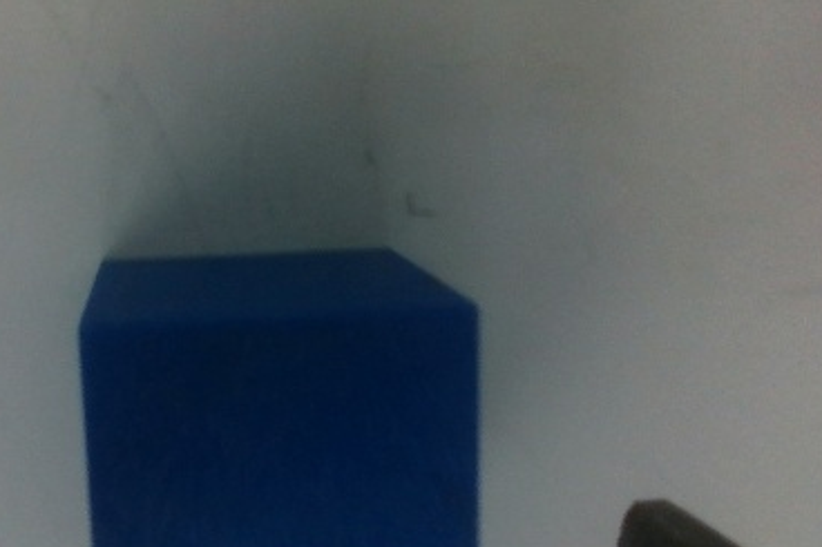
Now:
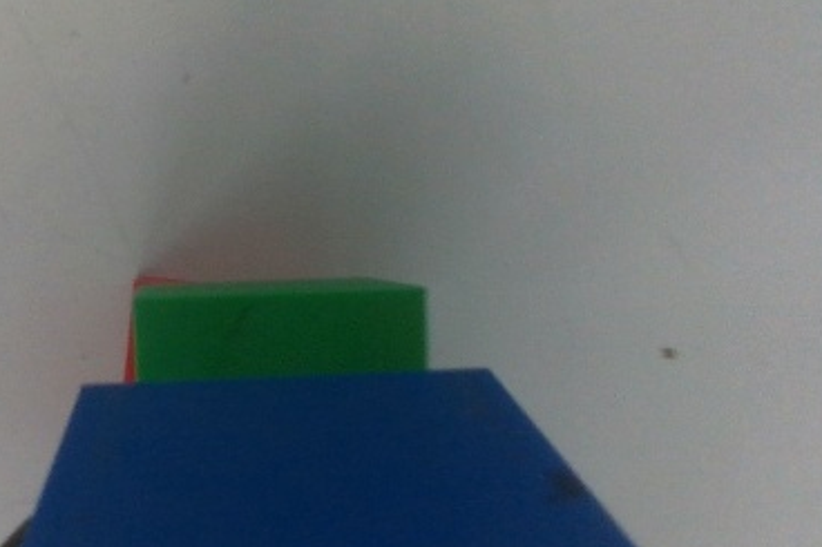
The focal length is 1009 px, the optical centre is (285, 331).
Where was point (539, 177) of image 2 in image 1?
out of view
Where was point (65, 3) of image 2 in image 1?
out of view
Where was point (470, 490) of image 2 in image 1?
moved
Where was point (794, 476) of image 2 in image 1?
out of view
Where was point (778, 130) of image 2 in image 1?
out of view
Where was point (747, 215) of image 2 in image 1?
out of view
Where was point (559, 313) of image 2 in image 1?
out of view
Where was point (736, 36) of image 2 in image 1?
out of view
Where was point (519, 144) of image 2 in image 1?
out of view
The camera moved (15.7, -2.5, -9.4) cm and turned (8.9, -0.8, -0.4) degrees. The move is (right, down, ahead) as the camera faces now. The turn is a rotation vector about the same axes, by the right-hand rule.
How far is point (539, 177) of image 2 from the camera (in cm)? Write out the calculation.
In image 1: out of view, so can't triangulate
Depth ≈ 26.8 cm
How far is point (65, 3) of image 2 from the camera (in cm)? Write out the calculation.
In image 1: out of view, so can't triangulate
Depth ≈ 25.5 cm
